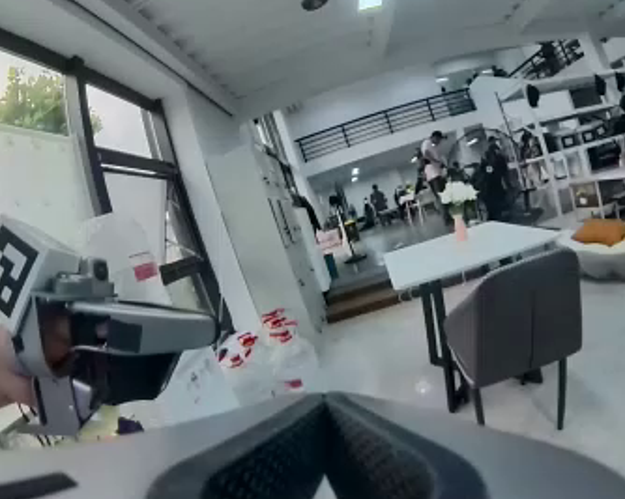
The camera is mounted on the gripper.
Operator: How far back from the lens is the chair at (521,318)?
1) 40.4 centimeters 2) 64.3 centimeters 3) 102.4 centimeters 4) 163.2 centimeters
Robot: 2
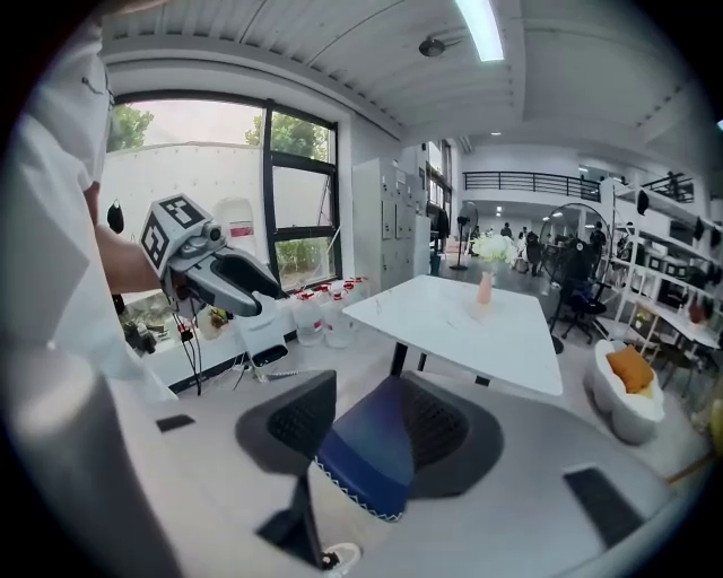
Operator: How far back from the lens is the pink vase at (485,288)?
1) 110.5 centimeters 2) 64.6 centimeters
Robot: 2
